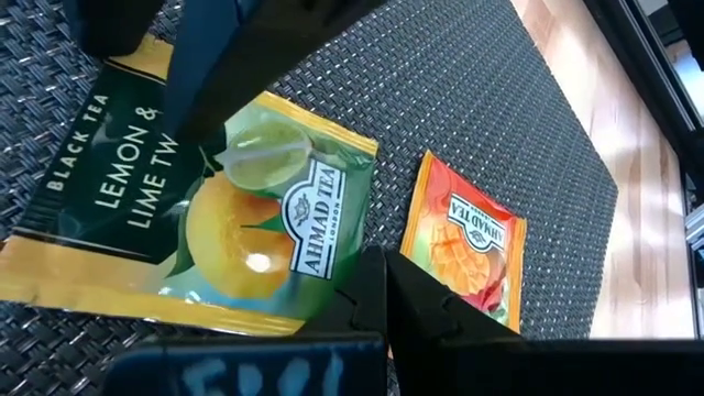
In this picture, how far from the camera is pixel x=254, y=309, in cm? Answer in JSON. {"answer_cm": 9.5}
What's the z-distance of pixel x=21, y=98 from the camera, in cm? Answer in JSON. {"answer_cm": 8.0}
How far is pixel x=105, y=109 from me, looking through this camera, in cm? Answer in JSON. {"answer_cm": 8.5}
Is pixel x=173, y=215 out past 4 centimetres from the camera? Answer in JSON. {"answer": true}
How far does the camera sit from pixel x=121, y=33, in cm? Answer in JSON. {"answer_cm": 8.2}
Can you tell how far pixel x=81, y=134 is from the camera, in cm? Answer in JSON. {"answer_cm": 8.2}
